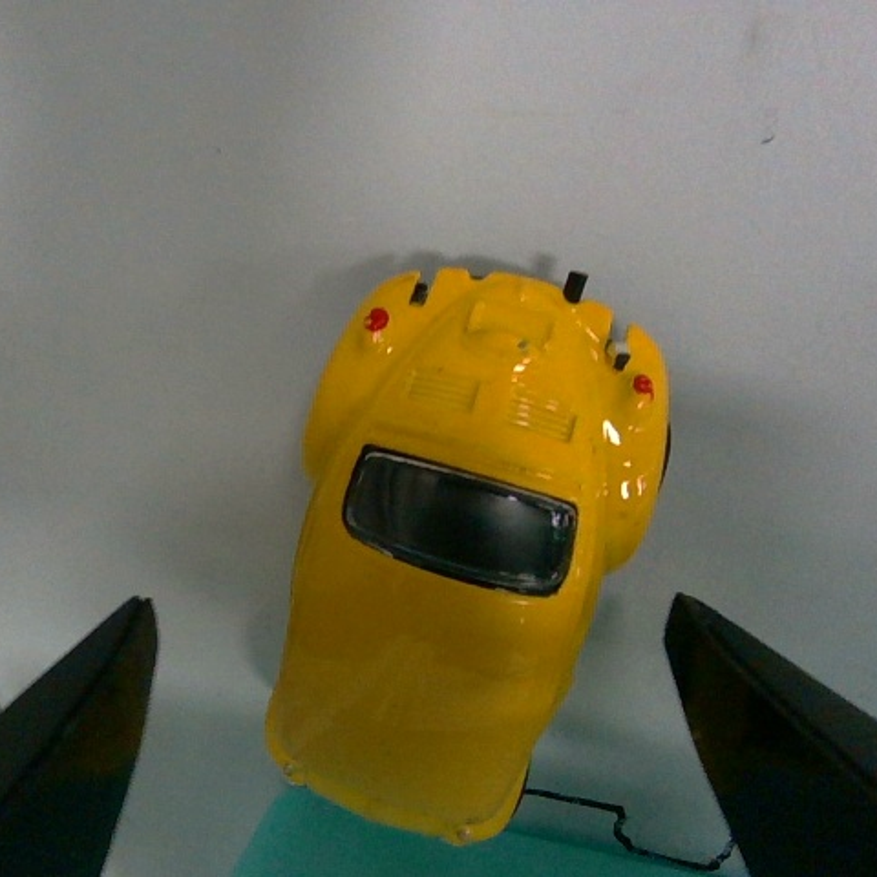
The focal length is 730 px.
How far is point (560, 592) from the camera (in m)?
0.083
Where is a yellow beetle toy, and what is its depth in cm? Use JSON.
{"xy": [463, 569], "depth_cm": 8.4}
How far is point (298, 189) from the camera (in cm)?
10.5
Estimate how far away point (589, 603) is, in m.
0.088
